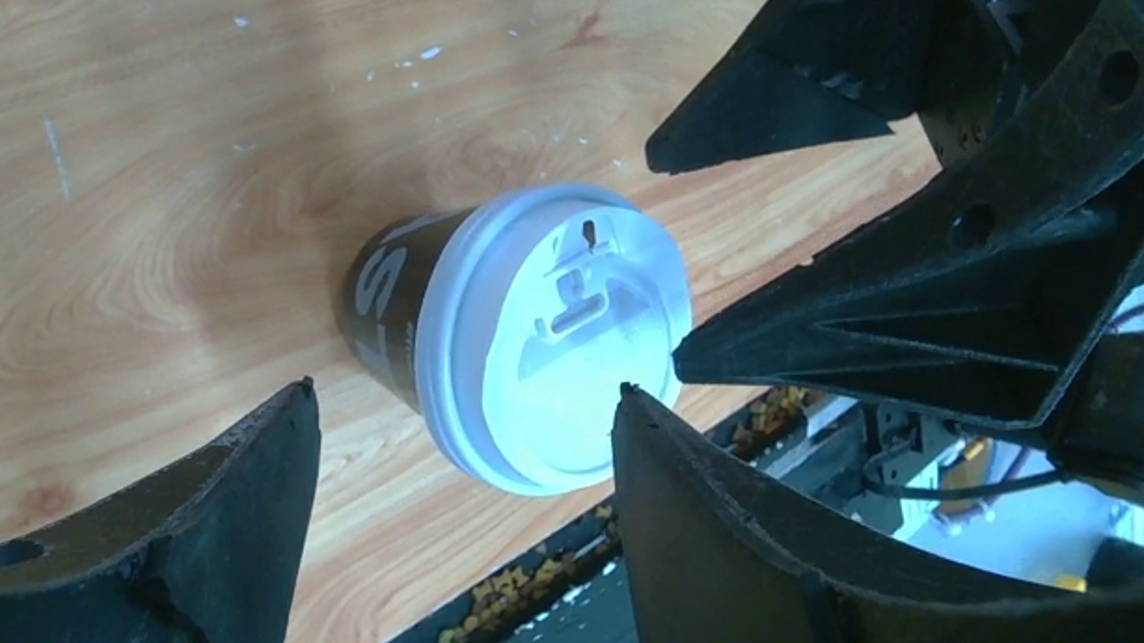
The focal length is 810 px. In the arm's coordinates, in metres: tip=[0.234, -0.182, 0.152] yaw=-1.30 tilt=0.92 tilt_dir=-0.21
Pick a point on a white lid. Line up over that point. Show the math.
White lid: pixel (554, 314)
Going straight down, the gripper lands at: (242, 314)
Error right in the image ~ 0.050 m
Error up in the image ~ 0.009 m
Image right, in the arm's axes = (cos(yaw), sin(yaw)) = (cos(-1.30), sin(-1.30)) = (0.267, -0.964)
Image up, in the arm's axes = (-sin(yaw), cos(yaw)) = (0.964, 0.267)
Move = error right * image right + error up * image up = 0.050 * (0.267, -0.964) + 0.009 * (0.964, 0.267) = (0.022, -0.046) m
New position = tip + move = (0.234, -0.182) + (0.022, -0.046) = (0.256, -0.228) m
Length of the move = sqrt(0.022**2 + (-0.046)**2) = 0.051 m
Lined up before the move (within 0.02 m)? 0.051 >= 0.02, so no
